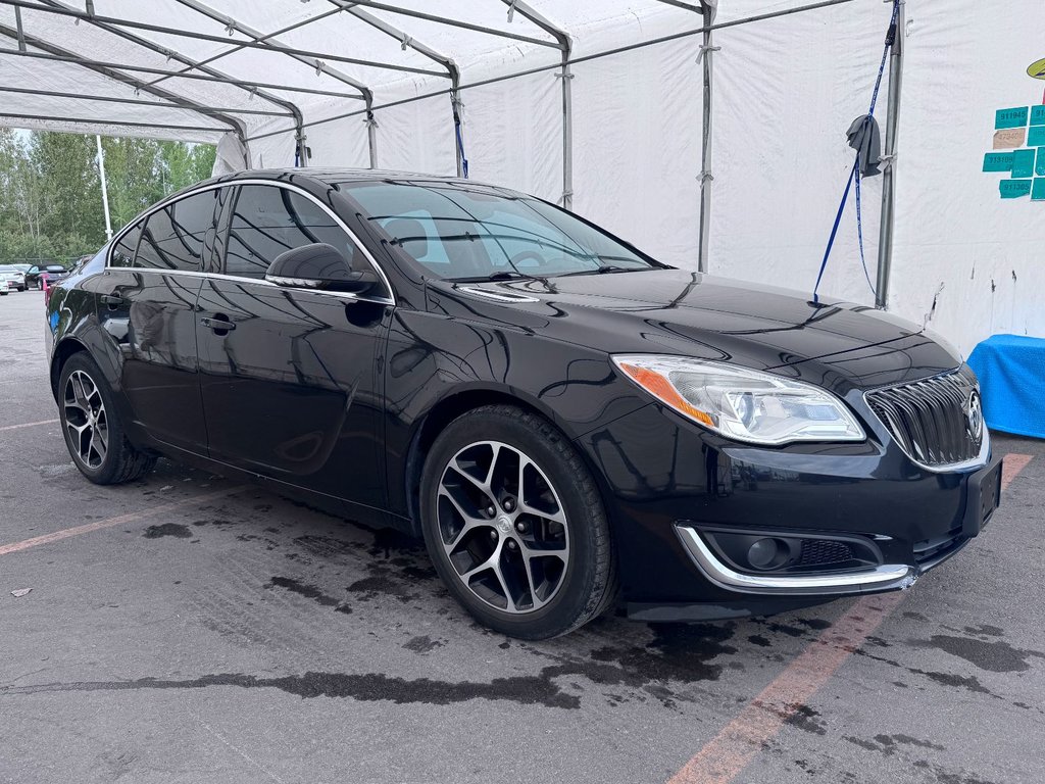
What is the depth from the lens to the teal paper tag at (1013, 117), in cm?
559.8
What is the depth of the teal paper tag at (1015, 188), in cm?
564.5
